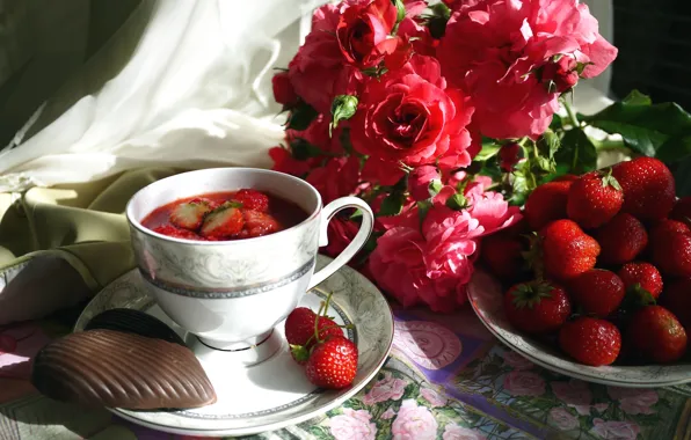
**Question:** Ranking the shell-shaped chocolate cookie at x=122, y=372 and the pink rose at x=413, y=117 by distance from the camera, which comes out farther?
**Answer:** the pink rose

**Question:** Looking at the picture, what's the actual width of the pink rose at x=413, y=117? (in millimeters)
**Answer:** 59 millimeters

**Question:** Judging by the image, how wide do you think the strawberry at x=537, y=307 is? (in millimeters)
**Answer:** 34 millimeters

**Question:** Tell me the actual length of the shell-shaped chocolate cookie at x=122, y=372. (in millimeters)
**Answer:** 80 millimeters

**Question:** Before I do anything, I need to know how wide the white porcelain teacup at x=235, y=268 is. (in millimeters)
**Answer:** 110 millimeters

